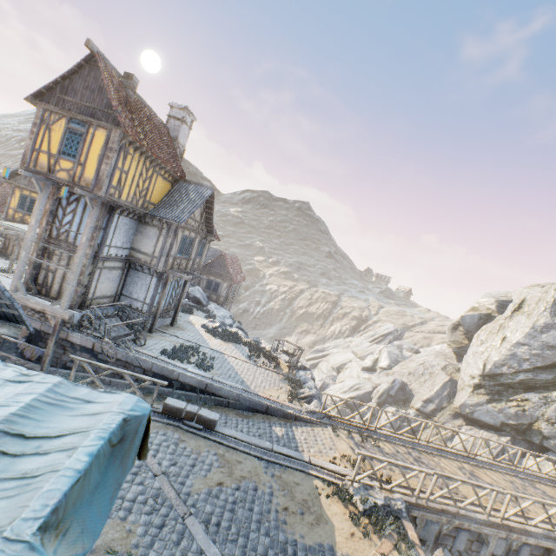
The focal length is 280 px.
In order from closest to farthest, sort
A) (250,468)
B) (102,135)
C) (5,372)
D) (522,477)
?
1. (5,372)
2. (250,468)
3. (102,135)
4. (522,477)

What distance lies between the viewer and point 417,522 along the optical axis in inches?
393

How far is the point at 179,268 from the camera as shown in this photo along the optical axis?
61.2 feet

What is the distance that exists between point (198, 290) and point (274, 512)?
2397 centimetres

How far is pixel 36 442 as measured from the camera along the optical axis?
3957mm

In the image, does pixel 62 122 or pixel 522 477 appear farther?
pixel 522 477

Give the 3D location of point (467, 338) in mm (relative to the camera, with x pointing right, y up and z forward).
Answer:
(22405, -7126, 32812)

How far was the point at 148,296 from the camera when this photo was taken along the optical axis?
57.0 feet

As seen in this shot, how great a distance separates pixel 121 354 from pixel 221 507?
30.4ft

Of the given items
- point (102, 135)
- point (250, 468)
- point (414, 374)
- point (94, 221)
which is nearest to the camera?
point (250, 468)

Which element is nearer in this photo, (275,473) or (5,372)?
(5,372)

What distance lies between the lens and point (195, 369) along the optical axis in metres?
14.3

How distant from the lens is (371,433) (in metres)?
13.8

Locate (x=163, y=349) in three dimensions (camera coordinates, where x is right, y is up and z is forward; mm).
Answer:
(-6280, -3940, 15281)

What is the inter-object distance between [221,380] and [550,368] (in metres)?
25.6

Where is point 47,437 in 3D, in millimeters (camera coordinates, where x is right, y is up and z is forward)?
(-3387, -2341, 4082)

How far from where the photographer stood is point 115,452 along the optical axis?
4.56 m

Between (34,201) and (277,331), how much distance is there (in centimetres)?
4223

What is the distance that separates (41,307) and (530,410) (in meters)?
33.9

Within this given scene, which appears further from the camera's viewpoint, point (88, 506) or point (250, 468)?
point (250, 468)

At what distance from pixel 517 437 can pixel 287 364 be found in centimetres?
1994

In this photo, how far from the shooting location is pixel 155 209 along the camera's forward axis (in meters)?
16.6

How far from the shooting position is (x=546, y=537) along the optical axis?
10562 mm
